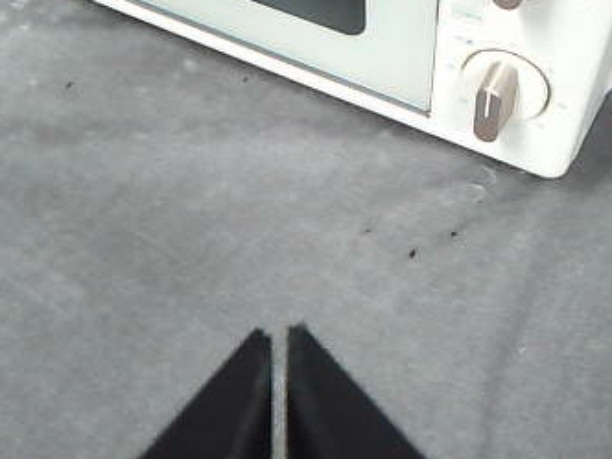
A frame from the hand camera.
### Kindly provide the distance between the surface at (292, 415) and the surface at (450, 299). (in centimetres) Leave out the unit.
27.8

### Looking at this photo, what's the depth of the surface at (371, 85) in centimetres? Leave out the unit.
39.6

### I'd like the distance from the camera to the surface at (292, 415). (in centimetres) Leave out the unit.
10.7

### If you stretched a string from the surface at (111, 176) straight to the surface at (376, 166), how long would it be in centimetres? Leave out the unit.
13.6

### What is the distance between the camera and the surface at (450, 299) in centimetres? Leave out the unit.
37.7

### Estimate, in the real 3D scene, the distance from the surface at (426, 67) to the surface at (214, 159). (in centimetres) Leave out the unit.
12.4

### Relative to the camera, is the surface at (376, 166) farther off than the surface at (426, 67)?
yes

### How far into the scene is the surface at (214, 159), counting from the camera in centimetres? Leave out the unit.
42.5

